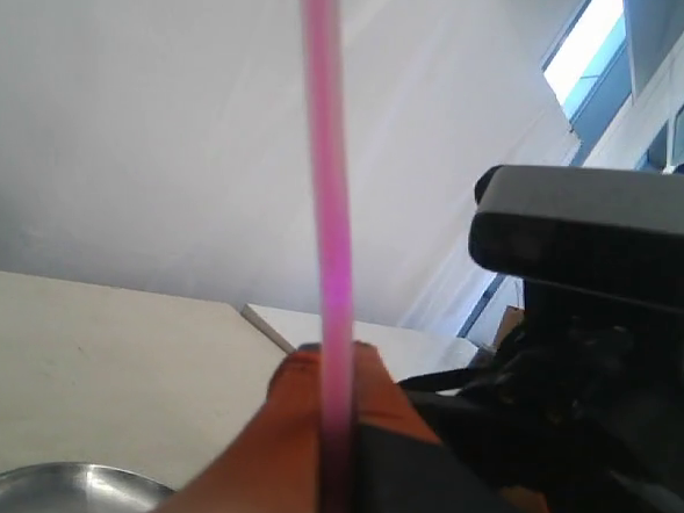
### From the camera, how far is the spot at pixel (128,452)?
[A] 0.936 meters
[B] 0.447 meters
B

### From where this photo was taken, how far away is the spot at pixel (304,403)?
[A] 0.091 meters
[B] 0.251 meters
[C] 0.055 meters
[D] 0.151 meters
A

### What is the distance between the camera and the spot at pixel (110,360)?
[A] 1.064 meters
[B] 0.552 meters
B

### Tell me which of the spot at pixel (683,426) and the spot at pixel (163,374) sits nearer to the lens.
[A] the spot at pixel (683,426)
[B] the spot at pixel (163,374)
A

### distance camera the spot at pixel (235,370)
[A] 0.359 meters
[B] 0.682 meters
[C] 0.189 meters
B

